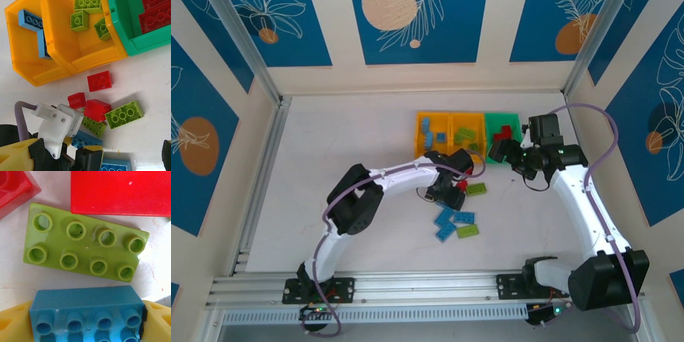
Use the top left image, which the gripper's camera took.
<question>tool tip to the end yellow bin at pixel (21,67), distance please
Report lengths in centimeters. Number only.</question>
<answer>31.4</answer>
